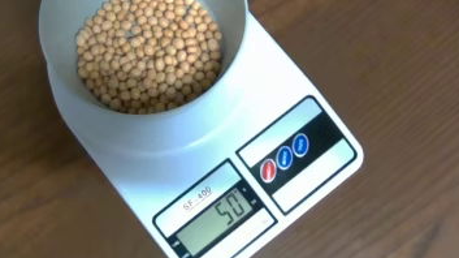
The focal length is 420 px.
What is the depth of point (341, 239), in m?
0.30
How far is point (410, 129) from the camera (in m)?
0.31
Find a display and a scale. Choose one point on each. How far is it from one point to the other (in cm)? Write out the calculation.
Display: pixel (229, 209), depth ≈ 28.6 cm
Scale: pixel (221, 167), depth ≈ 28.7 cm
Difference in the image plane ≈ 2.9 cm
Depth difference = 28.7 - 28.6 = 0.1 cm
Distance = sqrt(difference in the image plane^2 + depth difference^2) = sqrt(2.9^2 + 0.1^2) = 2.9 cm
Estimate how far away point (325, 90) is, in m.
0.31
